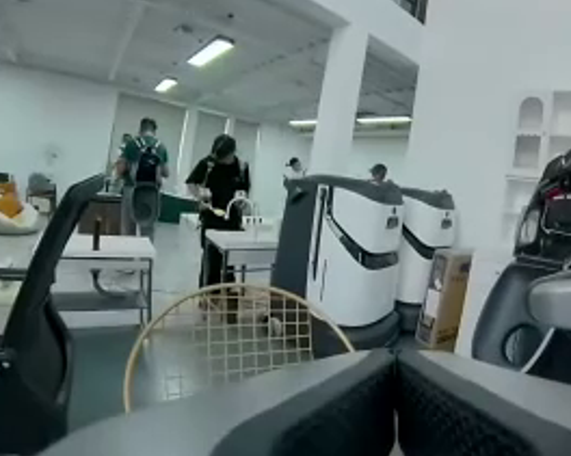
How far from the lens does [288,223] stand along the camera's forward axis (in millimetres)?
2066

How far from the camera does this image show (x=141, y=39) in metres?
4.09

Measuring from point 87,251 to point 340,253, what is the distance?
1.44 meters

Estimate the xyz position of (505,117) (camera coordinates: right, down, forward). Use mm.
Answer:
(1629, -833, 1992)

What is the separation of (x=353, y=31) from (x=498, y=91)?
1.29 m

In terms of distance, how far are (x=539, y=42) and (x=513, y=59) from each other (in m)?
0.25

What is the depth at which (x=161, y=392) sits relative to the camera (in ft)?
4.99

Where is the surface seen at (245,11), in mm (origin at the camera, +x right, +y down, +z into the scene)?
(-510, -2120, 2943)

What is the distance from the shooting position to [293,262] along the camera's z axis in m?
2.04

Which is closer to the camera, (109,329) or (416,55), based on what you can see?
(109,329)

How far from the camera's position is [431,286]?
80.57 inches

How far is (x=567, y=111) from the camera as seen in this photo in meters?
1.52

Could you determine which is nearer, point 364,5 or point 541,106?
point 541,106

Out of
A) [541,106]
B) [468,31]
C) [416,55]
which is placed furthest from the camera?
[416,55]

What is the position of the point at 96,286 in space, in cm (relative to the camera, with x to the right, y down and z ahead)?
(-119.3, 37.4, 206.1)

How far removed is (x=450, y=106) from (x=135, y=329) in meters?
2.95

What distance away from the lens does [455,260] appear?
1.92 metres

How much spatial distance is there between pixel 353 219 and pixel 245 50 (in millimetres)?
3321

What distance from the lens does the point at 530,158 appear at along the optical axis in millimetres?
1775

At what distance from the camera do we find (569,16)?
1.47 metres

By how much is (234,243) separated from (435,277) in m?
1.50

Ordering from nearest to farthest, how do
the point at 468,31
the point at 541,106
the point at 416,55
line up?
the point at 541,106, the point at 468,31, the point at 416,55

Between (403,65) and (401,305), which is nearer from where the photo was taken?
(401,305)
